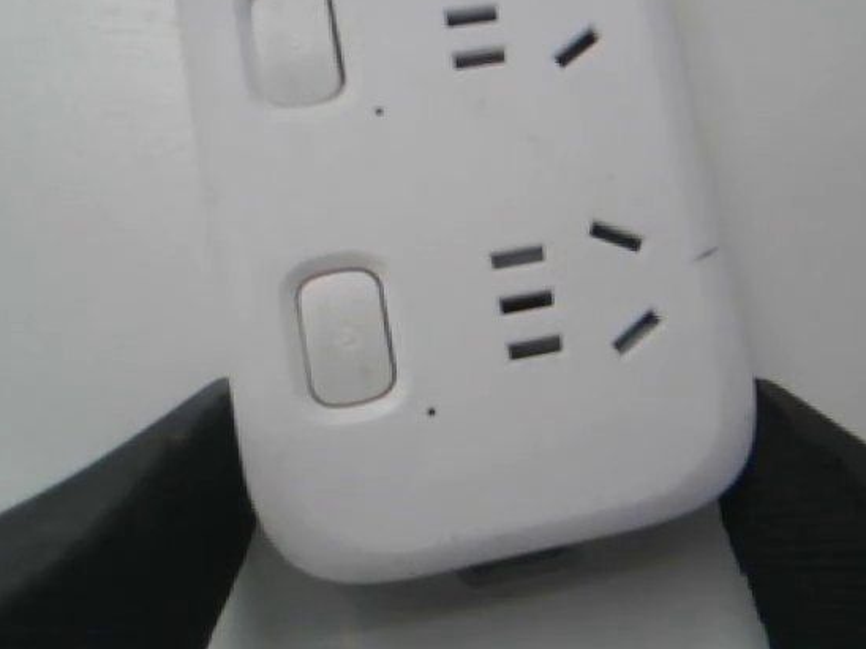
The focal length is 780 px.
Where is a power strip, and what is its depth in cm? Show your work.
Location: (489, 367)
Endpoints: (220, 257), (706, 188)
Span in the image = sqrt((706 - 220)**2 + (257 - 188)**2) = 491 px
Real span ~ 6.7 cm
Distance = focal length * real span / span in the image = 780 * 6.7 / 491 = 10.6 cm
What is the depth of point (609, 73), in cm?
10.9
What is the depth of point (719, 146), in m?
0.146
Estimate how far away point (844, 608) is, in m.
0.089
